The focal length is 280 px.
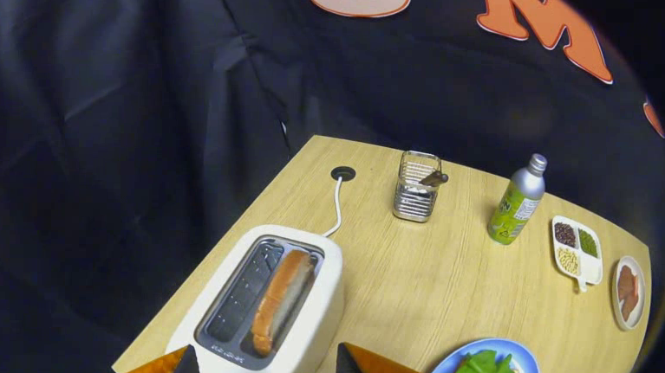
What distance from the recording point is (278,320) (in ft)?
0.677

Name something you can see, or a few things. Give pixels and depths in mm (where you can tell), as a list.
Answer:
- bread slice (281, 299): 219 mm
- leafy greens (487, 370): 253 mm
- toaster (303, 344): 201 mm
- blue plate (524, 355)
- table (398, 292): 406 mm

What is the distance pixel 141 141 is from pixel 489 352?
0.896 metres

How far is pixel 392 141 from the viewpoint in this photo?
2.836ft

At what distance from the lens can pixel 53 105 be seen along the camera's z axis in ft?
1.286

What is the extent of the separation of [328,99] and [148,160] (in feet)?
1.942

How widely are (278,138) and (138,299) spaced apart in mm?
768

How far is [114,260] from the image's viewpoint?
56.1cm

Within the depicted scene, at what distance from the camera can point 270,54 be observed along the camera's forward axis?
32.42 inches

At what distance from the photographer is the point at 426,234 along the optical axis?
49.7 cm

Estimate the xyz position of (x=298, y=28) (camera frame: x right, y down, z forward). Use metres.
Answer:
(-0.063, -0.551, 0.731)

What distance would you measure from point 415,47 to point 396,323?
676 mm

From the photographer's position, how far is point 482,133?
66.0 centimetres

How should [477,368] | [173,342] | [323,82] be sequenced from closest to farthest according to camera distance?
[173,342]
[477,368]
[323,82]

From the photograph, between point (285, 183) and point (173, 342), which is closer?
point (173, 342)

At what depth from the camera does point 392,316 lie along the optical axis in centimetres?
37.2

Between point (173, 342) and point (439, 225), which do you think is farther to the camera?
point (439, 225)

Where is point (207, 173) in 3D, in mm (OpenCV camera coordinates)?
(-401, -59, 867)
